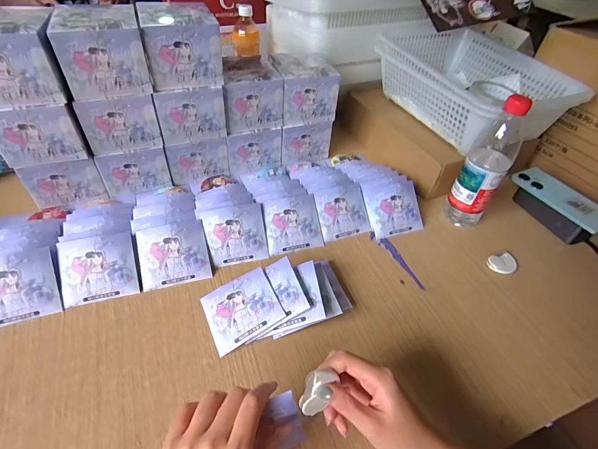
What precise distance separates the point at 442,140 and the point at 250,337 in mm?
489

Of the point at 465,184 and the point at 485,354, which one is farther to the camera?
the point at 465,184

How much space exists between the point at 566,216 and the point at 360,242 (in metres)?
0.342

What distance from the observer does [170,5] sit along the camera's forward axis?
504mm

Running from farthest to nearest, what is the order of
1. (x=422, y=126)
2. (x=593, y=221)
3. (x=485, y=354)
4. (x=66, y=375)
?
(x=422, y=126)
(x=593, y=221)
(x=485, y=354)
(x=66, y=375)

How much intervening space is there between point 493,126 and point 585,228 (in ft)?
0.744

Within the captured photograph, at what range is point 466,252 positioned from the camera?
0.561 meters

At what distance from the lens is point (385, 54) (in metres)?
0.688

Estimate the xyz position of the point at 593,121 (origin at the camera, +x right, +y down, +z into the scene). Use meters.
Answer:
(0.526, -0.185, 0.607)

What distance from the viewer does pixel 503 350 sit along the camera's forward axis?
17.46 inches

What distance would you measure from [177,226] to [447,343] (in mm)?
395

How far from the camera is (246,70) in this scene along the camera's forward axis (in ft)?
1.919

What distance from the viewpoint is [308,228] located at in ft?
1.777

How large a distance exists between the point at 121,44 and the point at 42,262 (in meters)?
0.300

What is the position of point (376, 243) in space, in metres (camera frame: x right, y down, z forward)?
(0.129, 0.030, 0.564)

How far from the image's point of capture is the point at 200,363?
1.340ft

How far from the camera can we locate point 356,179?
1.978 ft

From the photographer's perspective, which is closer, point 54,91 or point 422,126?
point 54,91

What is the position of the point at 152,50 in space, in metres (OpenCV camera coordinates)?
(-0.202, -0.240, 0.459)

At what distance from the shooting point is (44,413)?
0.362m

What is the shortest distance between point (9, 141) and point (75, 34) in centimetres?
17.8

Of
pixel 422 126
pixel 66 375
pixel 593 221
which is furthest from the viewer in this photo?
pixel 422 126

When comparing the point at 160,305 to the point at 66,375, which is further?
the point at 160,305
